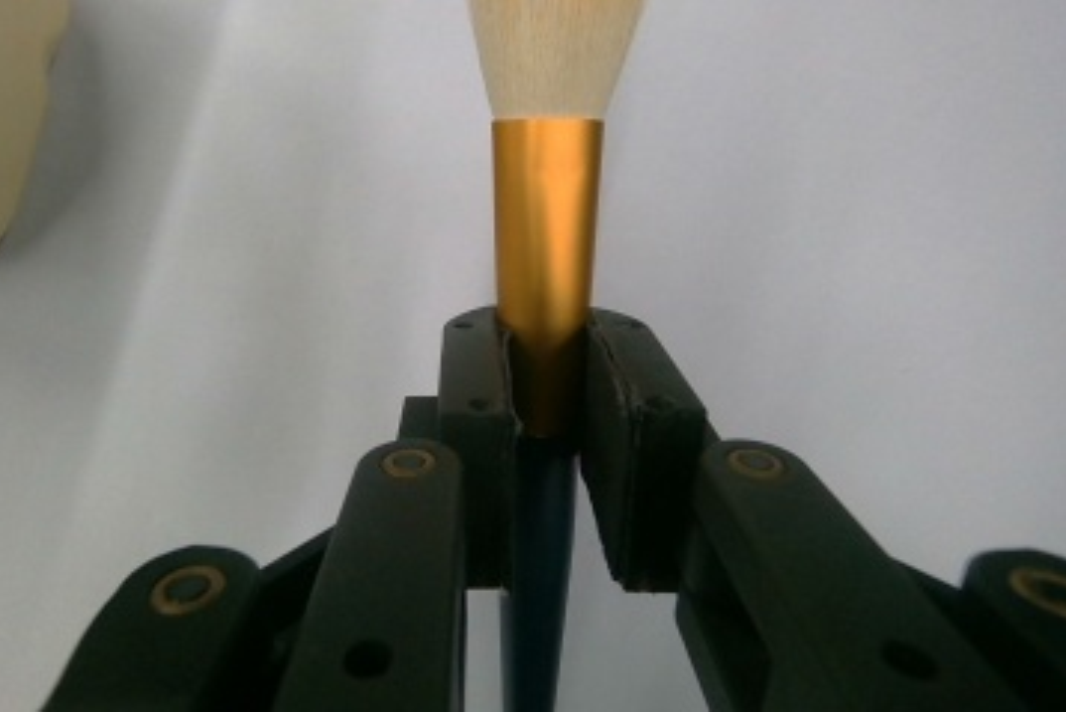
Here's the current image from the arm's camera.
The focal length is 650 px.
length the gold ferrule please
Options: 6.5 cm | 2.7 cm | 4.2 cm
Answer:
4.2 cm
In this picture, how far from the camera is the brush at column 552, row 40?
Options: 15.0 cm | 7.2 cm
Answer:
7.2 cm
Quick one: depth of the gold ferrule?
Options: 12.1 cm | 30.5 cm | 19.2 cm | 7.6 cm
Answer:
7.6 cm
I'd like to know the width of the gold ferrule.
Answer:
1.2 cm
